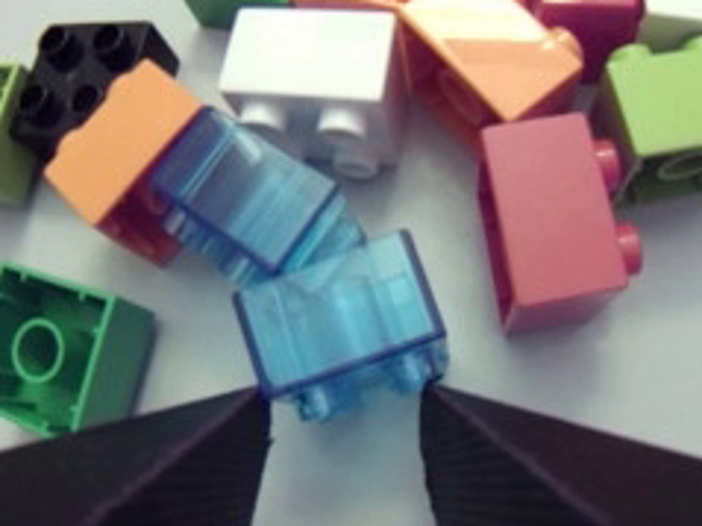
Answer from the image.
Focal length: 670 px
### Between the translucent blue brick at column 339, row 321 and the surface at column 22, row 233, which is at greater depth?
The surface at column 22, row 233.

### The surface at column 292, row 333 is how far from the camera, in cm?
10.4 centimetres.

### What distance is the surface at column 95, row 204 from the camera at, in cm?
11.9 centimetres.

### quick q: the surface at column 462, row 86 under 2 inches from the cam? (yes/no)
No.

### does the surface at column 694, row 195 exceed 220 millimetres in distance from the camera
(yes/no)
No.

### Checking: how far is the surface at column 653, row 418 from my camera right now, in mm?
123 millimetres.

